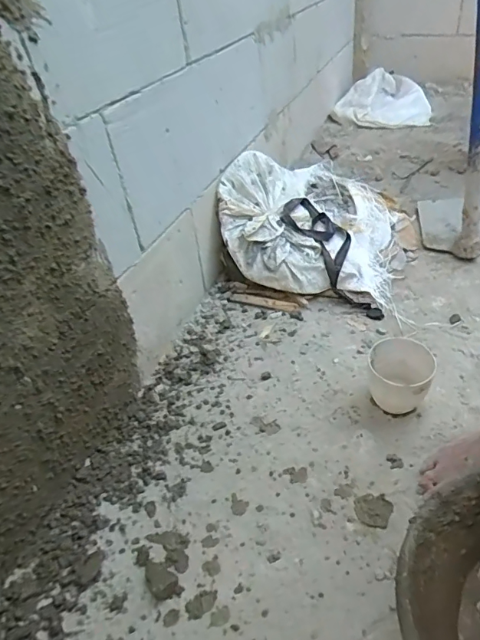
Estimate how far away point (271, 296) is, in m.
0.901
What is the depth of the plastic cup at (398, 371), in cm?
67.4
